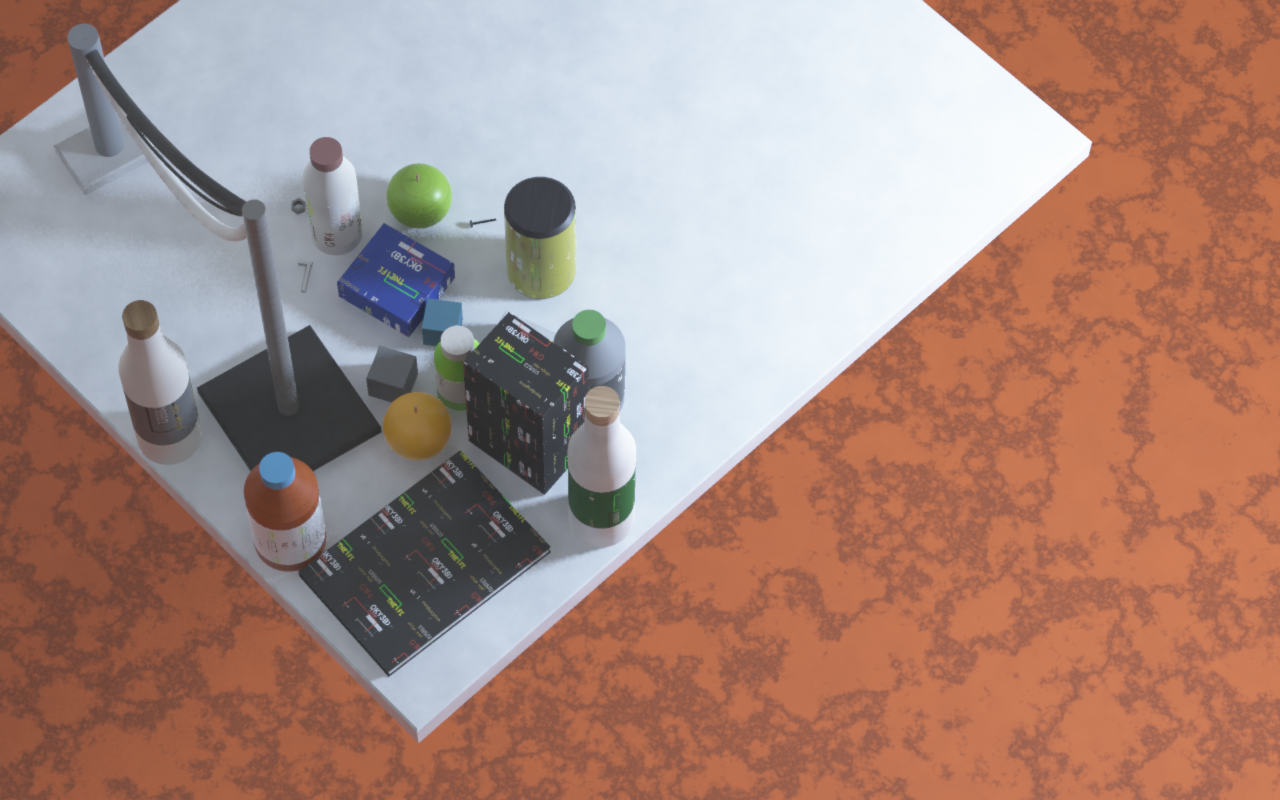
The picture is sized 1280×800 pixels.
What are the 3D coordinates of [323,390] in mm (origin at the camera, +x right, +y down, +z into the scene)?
(-292, -9, 3092)

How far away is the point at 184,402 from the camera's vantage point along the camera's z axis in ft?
9.813

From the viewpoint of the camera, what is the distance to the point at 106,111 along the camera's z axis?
10.292 ft

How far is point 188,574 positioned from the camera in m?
3.815

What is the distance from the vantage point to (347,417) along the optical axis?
3080 mm

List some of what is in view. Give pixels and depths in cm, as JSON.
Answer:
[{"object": "bottle", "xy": [157, 389], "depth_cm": 294.5}, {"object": "book", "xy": [424, 562], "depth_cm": 301.8}]

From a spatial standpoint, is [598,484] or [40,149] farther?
[40,149]

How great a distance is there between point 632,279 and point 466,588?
0.358 m

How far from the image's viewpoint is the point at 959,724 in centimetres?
374.3

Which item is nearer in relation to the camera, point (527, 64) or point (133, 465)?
point (527, 64)

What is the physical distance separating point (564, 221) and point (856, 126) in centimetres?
35.5

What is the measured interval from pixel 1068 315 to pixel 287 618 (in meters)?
0.993

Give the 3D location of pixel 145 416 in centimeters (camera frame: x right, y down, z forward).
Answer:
(-44.2, 1.5, 298.8)

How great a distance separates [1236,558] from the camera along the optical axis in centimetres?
384.1

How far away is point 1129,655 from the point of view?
12.413 ft

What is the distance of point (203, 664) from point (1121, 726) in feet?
3.386

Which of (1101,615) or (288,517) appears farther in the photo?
(1101,615)

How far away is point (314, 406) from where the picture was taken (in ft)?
10.120
